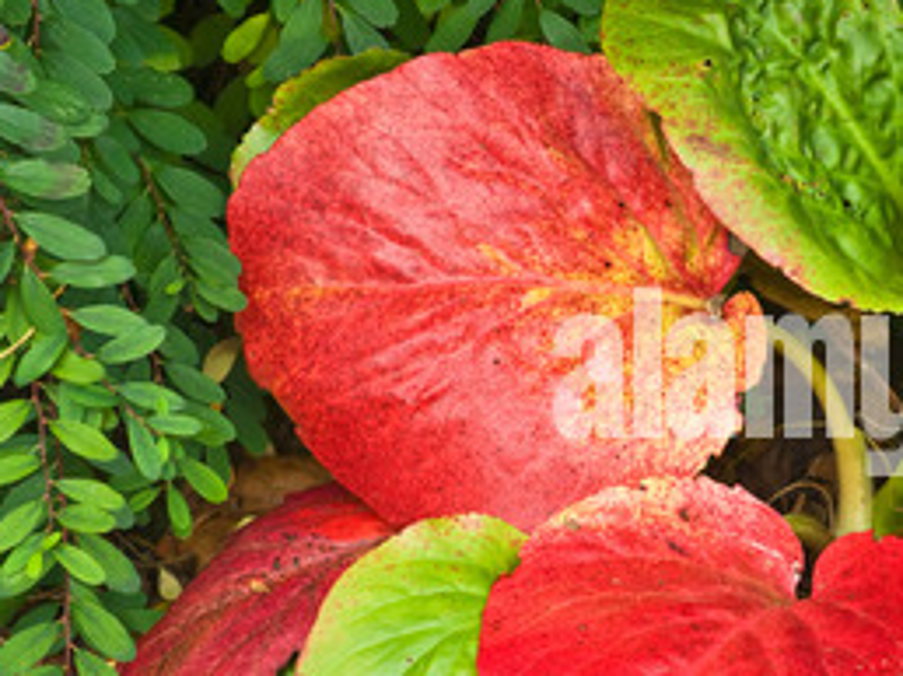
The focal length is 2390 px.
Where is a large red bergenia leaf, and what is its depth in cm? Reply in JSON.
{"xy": [481, 288], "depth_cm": 81.9}
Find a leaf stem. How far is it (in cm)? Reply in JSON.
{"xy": [838, 432], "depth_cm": 85.0}
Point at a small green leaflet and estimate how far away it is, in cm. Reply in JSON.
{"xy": [400, 649], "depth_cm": 76.7}
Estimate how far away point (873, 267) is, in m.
0.82
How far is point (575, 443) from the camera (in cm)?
81.3
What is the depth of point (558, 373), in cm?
81.7
